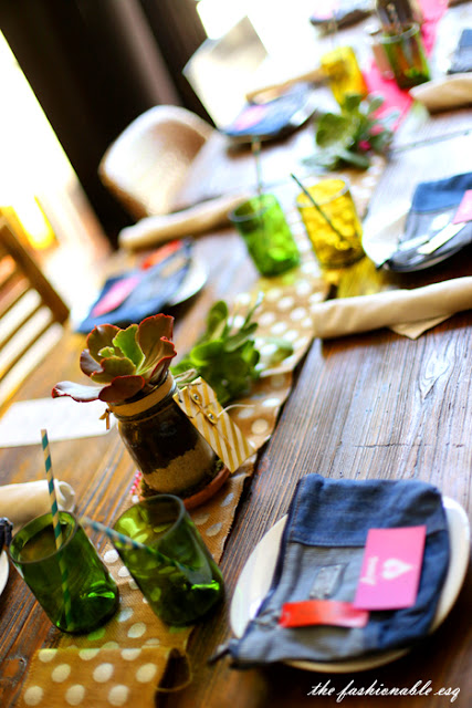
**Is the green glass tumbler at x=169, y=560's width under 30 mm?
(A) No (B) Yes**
(A) No

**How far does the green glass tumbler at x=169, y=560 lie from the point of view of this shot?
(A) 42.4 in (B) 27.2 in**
(A) 42.4 in

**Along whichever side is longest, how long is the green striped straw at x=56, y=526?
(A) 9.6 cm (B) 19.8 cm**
(B) 19.8 cm

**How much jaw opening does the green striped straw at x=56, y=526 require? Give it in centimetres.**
0.7 cm

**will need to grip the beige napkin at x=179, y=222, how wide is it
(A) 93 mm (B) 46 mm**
(B) 46 mm

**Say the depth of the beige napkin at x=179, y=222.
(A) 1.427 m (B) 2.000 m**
(B) 2.000 m

